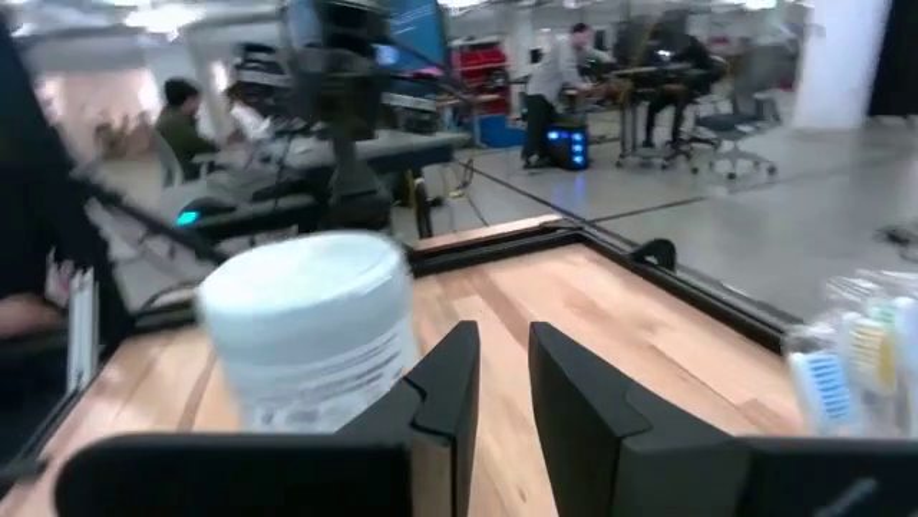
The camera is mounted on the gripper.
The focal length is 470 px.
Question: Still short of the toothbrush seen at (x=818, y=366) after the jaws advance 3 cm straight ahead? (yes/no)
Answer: Yes.

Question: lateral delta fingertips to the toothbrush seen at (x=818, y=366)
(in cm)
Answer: 12.7 cm right.

